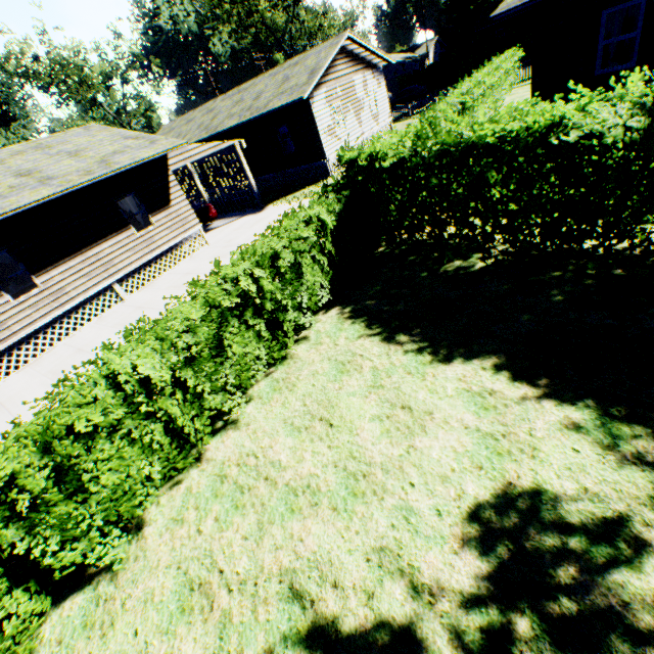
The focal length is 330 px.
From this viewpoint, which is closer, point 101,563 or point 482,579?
point 482,579

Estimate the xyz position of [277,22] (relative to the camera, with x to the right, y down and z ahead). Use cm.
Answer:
(-805, -4939, 5312)

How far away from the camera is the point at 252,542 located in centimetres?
428

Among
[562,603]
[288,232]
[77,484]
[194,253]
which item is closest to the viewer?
[562,603]

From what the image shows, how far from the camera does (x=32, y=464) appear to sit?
12.6 ft

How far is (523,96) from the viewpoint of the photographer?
70.6 ft

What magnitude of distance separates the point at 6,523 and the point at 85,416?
1.59 m

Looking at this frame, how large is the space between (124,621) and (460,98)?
2029 centimetres

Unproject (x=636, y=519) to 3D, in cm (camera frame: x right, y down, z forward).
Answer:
(307, 192, 325)

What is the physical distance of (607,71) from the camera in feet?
33.6

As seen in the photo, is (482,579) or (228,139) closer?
(482,579)

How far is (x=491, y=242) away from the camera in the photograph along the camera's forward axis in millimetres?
6828

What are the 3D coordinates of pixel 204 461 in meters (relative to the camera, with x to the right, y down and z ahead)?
(-2.10, 2.31, 5.63)

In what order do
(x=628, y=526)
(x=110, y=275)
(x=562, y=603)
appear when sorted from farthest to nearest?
1. (x=110, y=275)
2. (x=628, y=526)
3. (x=562, y=603)

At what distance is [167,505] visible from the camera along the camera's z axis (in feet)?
17.0

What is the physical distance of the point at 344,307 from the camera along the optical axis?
811cm

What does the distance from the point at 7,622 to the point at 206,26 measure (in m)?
101

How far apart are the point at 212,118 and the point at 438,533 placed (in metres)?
28.9

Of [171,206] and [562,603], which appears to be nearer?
[562,603]

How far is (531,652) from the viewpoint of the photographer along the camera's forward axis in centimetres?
279

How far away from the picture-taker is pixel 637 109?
14.0ft

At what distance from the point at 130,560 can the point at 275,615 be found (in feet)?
8.07

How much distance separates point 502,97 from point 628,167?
72.2ft
